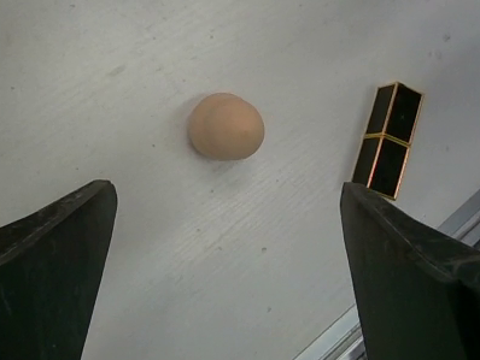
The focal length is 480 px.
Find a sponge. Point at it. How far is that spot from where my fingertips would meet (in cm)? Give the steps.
Where the fingertips would meet: pixel (226, 192), depth ≈ 14.9 cm
Sponge: pixel (226, 125), depth ≈ 24.3 cm
Ahead = object depth - fingertip depth = 24.3 - 14.9 = 9.4 cm
Right of the fingertips ≈ -0.3 cm
Down from the fingertips ≈ -2.4 cm
Total distance = √(ahead² + right² + down²) = √(9.4² + (-0.3)² + (-2.4)²) = 9.7 cm
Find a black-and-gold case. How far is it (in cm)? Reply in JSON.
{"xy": [387, 140], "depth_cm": 30.1}
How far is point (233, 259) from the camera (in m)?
0.289
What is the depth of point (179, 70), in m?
0.285
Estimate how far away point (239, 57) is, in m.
0.297
